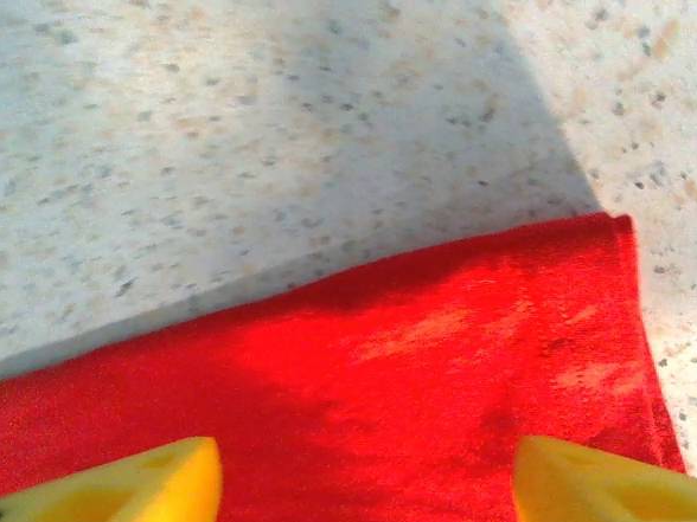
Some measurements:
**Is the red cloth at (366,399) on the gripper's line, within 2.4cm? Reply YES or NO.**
YES.

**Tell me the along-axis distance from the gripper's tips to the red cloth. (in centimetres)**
About 3.2cm.

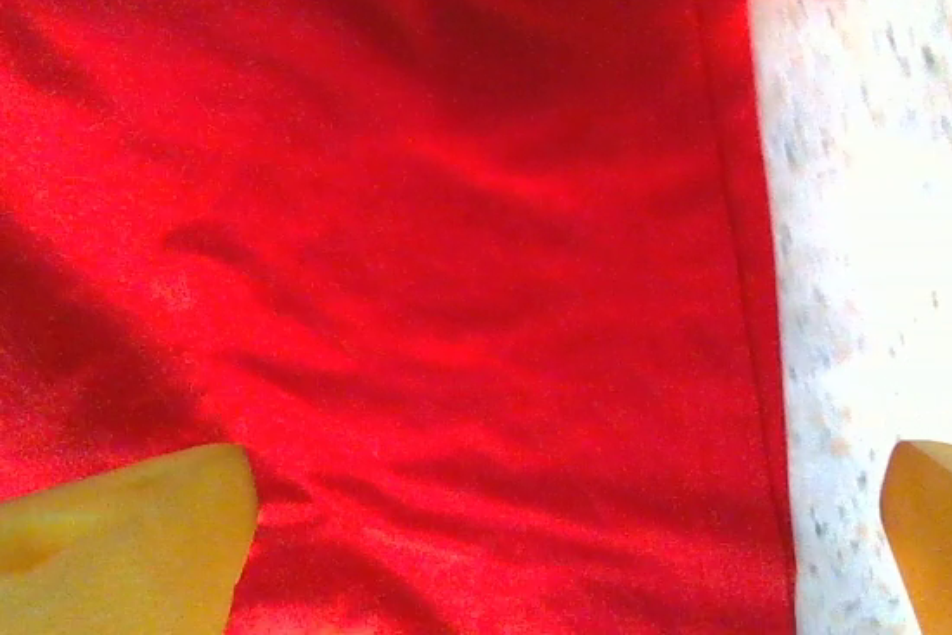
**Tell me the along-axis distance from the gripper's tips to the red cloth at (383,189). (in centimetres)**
About 7.5cm.

